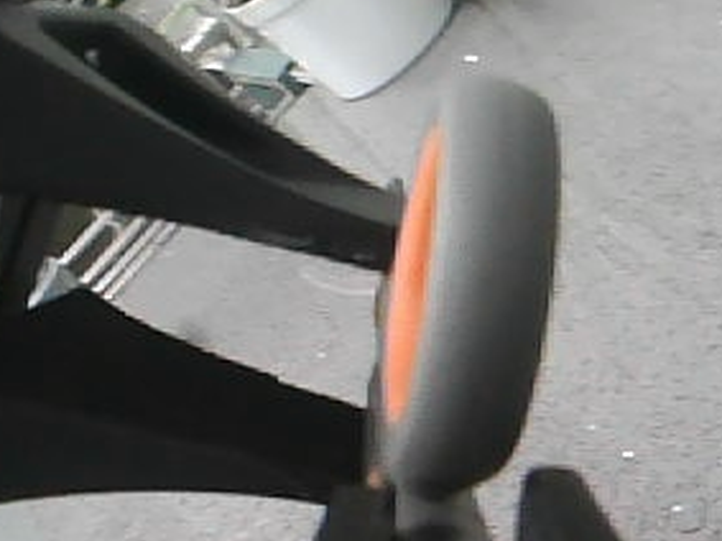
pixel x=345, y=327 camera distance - 0.82 m
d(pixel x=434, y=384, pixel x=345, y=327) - 0.72 m
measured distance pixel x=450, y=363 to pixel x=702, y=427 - 0.45 m
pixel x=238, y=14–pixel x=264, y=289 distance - 0.25 m
